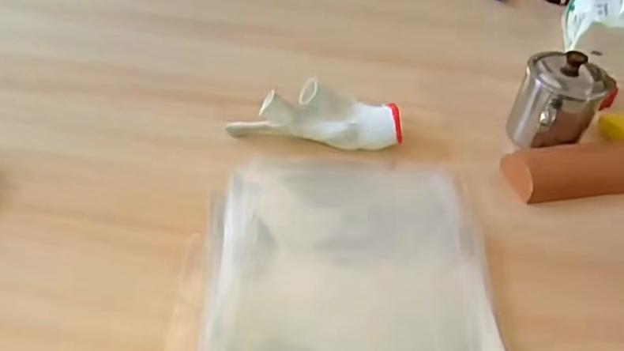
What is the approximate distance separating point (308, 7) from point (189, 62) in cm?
25.1

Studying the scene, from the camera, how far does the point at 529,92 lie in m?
0.62

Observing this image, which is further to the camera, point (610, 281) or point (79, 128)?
point (79, 128)

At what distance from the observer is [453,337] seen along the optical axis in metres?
0.45

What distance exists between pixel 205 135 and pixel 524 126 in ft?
1.23

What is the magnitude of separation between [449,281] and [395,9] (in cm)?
59.6

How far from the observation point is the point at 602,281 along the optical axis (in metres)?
0.54

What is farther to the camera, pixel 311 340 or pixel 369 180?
pixel 369 180

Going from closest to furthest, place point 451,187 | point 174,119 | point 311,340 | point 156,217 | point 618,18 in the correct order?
1. point 311,340
2. point 156,217
3. point 451,187
4. point 174,119
5. point 618,18

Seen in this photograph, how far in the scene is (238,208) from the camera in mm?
535

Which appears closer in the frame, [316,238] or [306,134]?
[316,238]

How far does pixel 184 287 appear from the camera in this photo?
46.8 centimetres

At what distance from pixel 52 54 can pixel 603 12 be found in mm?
754

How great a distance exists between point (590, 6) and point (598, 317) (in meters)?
0.48

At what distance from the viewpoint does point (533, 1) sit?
0.95m

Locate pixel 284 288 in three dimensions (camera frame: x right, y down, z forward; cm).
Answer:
(-2.4, 9.9, 47.9)

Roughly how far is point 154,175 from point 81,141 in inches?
3.95

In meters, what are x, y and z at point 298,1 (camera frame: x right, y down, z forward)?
(-0.023, -0.307, 0.960)

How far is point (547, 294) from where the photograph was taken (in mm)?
514

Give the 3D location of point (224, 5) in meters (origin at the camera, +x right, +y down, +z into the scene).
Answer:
(-0.149, -0.290, 0.929)

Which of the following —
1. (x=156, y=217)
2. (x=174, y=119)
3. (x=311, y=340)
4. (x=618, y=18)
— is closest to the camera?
(x=311, y=340)

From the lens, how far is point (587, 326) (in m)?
0.50

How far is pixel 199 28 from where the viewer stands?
886 mm
